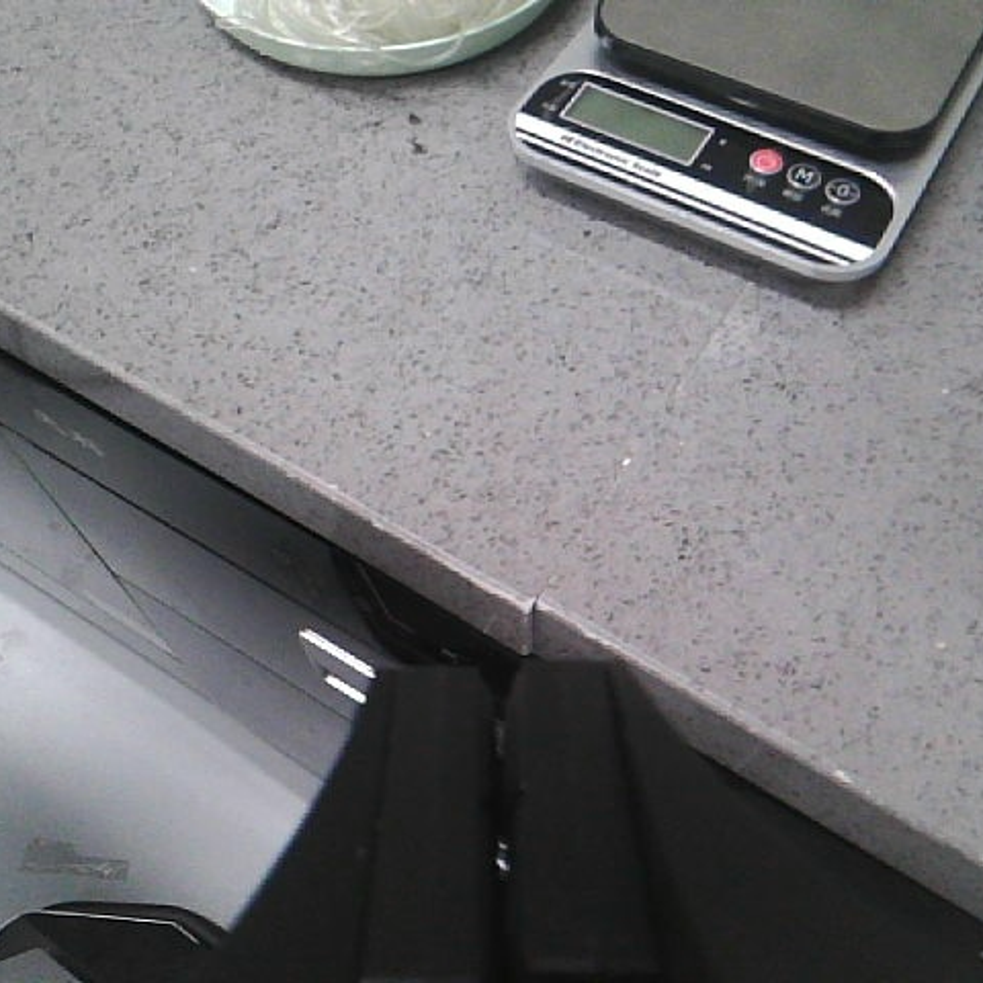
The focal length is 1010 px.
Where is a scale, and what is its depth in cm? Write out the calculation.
Position in the image: (781, 127)
Edges: (515, 140), (951, 140)
Size in pixels = 951 - 515 = 436 px
Real size ~ 15.9 cm
Distance from the camera = focal length * real size / size in pixels = 1010 * 15.9 / 436 = 36.8 cm
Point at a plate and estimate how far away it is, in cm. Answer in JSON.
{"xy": [340, 60], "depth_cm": 41.2}
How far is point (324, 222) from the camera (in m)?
0.39
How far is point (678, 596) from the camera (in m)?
0.30
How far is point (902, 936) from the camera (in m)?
0.07
